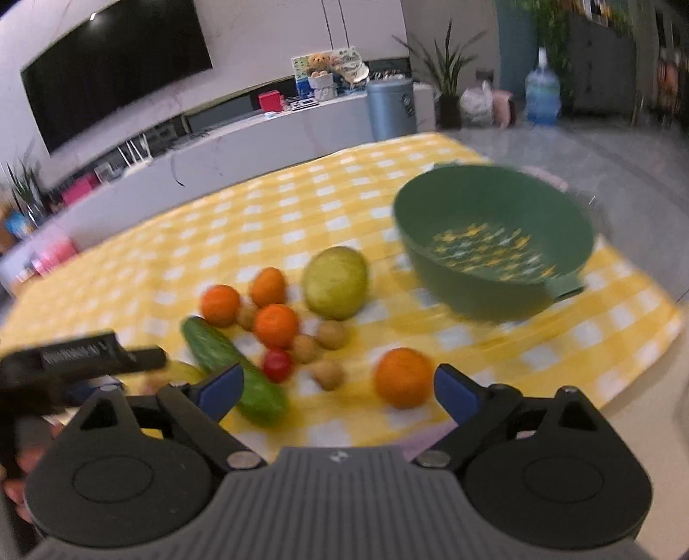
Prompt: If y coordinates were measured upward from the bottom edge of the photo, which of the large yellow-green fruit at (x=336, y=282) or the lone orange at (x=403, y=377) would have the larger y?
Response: The large yellow-green fruit.

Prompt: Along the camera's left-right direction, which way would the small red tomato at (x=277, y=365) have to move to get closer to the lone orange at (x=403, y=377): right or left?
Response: Right.

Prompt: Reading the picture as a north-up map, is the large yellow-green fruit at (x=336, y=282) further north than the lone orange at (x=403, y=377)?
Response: Yes.

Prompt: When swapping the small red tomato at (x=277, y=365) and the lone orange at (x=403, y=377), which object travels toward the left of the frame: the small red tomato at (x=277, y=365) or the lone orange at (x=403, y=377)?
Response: The lone orange.

